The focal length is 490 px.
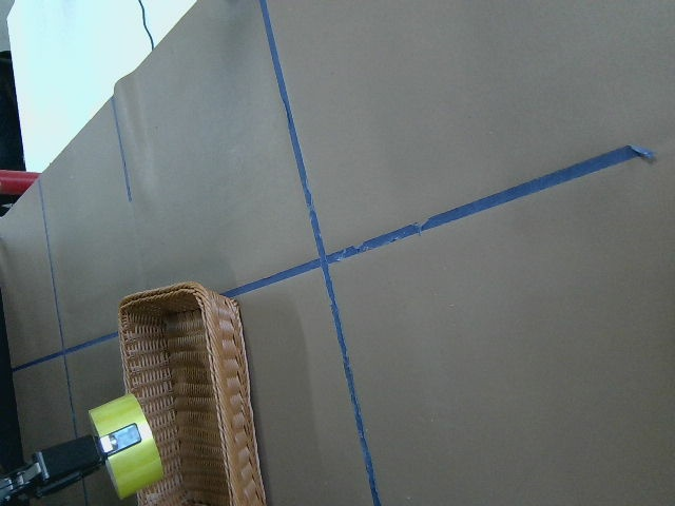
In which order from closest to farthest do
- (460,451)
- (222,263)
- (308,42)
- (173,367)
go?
(460,451)
(308,42)
(222,263)
(173,367)

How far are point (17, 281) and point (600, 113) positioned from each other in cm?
136.3

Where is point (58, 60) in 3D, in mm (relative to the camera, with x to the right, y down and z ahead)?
(-734, -500, 1273)

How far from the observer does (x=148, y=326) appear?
2.424ft

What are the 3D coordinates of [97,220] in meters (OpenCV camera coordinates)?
(-0.454, -0.058, 0.917)

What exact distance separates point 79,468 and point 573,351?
1.597 feet

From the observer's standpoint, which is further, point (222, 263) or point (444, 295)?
point (222, 263)

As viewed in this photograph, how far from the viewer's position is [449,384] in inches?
17.33

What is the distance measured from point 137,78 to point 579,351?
2.470ft

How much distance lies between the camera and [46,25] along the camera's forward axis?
4.341ft

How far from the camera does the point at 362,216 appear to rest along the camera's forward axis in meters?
0.499

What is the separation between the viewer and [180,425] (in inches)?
28.84

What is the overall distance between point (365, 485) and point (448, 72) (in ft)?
1.368

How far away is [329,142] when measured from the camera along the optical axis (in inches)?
20.63

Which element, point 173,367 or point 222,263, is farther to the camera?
point 173,367

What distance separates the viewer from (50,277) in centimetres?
109.2

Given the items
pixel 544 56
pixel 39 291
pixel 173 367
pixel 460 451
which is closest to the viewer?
pixel 544 56

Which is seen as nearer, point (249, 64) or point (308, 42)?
point (308, 42)

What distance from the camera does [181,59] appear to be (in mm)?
703

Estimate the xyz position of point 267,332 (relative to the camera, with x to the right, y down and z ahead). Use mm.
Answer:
(-89, 101, 604)

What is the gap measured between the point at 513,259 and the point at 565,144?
3.81 inches

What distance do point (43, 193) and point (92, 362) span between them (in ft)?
1.362

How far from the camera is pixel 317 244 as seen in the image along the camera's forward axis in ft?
1.778
